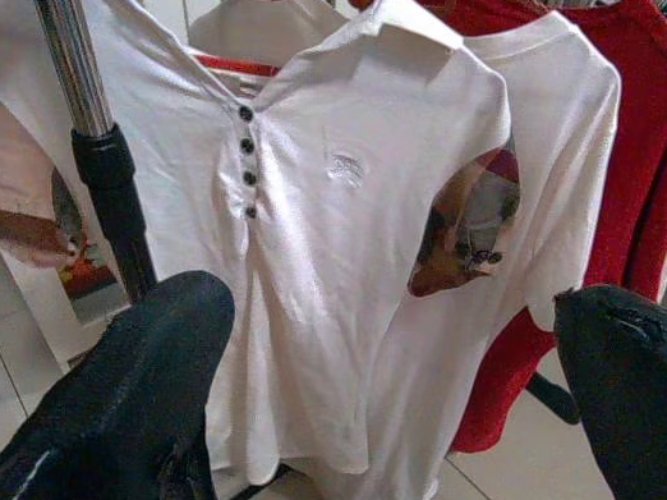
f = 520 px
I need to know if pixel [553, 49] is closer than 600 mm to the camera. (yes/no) yes
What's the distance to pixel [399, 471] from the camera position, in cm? about 78.8 cm
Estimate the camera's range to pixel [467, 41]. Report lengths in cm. about 38.7 cm
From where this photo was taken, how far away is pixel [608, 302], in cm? about 8.7 cm
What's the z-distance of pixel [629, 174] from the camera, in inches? about 18.4 in
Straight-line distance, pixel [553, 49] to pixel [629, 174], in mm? about 157 mm
